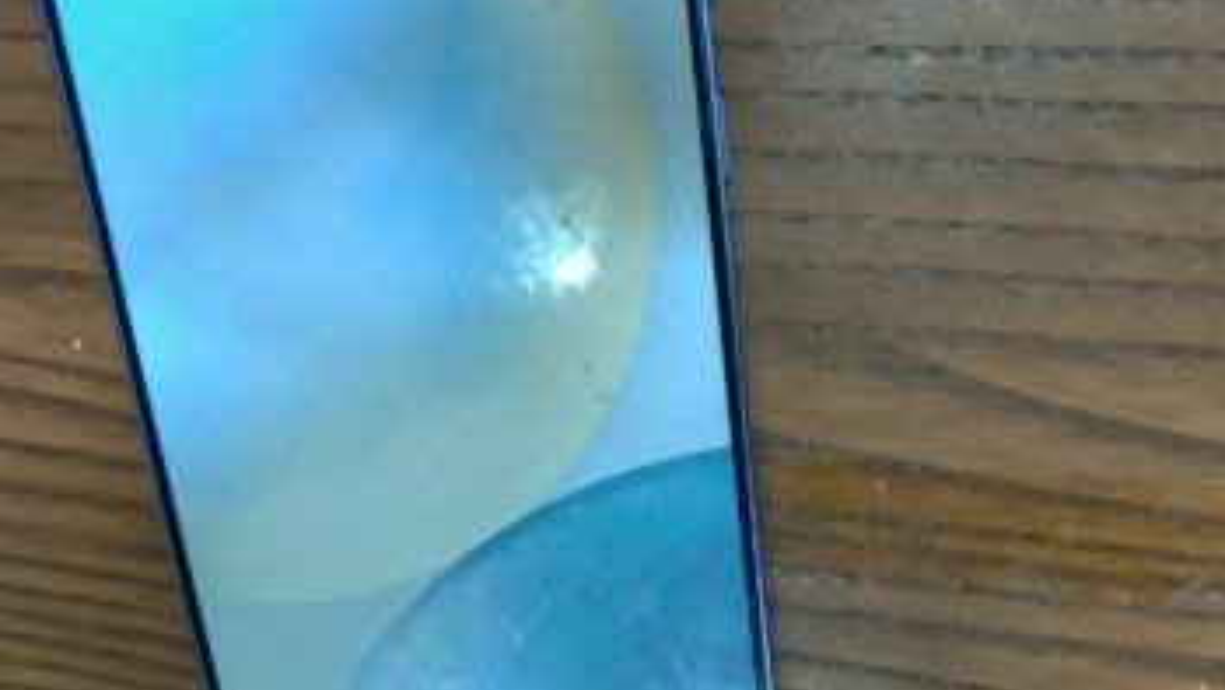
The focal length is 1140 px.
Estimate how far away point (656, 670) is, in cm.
14.9
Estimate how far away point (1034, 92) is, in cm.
13.7
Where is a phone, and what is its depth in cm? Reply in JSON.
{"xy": [383, 54], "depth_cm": 12.8}
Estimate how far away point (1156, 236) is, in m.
0.142
